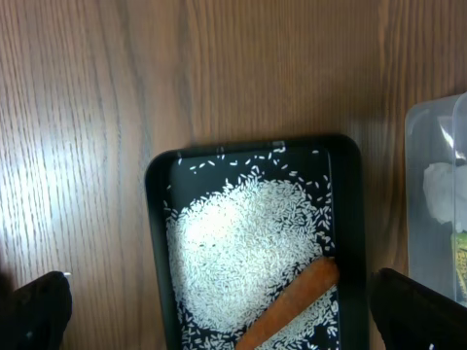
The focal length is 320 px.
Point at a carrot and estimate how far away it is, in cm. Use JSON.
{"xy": [317, 277], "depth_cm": 30.0}
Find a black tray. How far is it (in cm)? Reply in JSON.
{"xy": [339, 154], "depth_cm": 30.0}
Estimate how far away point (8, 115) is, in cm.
27.8
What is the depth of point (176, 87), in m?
0.290
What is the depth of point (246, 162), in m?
0.303
